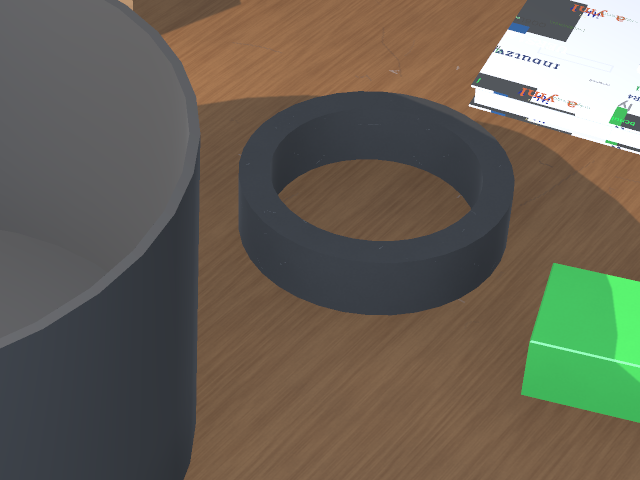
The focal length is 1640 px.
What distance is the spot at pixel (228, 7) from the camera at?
approximately 70.6 centimeters

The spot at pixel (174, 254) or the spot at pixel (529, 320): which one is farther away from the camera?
the spot at pixel (529, 320)

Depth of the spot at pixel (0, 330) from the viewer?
approximately 54.5 centimeters

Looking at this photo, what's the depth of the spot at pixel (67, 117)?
approximately 53.8 centimeters

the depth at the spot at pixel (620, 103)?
approximately 64.4 centimeters

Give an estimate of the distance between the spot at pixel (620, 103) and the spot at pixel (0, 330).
approximately 25.9 centimeters

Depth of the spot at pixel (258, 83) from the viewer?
approximately 66.4 centimeters

